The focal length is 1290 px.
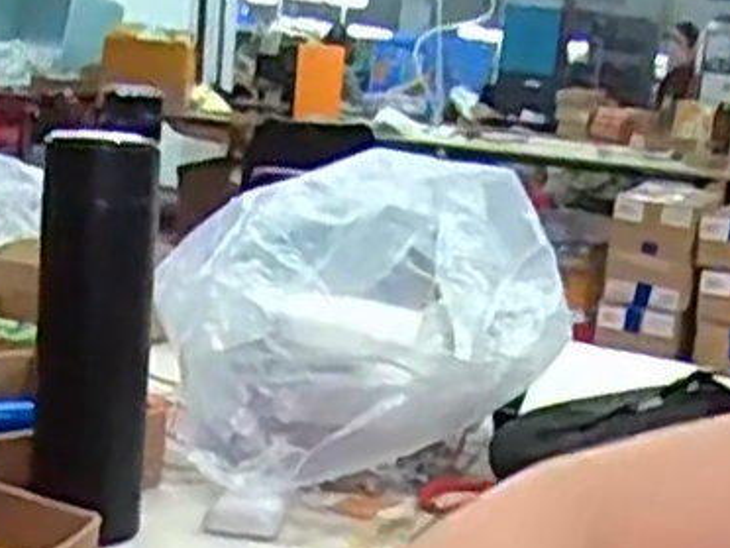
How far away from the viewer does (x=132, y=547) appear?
0.736m

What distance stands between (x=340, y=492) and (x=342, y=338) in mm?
102

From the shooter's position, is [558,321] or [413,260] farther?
[413,260]

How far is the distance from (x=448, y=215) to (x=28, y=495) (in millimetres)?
334

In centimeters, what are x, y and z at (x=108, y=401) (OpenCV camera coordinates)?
(-15.1, 7.5, 75.6)

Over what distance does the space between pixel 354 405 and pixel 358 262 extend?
10.0 centimetres

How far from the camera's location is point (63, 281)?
733 mm

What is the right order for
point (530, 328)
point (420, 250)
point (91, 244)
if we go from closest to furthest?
point (91, 244) < point (530, 328) < point (420, 250)

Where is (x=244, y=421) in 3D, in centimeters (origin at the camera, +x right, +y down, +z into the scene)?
(-7.7, 9.5, 82.5)

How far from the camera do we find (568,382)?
4.861 feet

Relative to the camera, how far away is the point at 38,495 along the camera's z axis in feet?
2.387

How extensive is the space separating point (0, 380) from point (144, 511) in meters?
0.191

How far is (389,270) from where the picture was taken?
907mm

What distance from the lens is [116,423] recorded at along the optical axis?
0.759m

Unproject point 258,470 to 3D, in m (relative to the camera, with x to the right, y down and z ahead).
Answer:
(-0.067, 0.123, 0.807)

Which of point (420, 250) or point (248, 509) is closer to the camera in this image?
point (248, 509)

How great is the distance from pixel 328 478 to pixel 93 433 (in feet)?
0.518

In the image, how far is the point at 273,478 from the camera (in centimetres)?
80.7

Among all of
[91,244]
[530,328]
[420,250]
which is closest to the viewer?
[91,244]

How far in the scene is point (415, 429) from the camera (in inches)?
32.01

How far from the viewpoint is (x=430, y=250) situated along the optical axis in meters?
0.918

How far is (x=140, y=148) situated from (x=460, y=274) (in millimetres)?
235

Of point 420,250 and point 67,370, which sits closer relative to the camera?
point 67,370
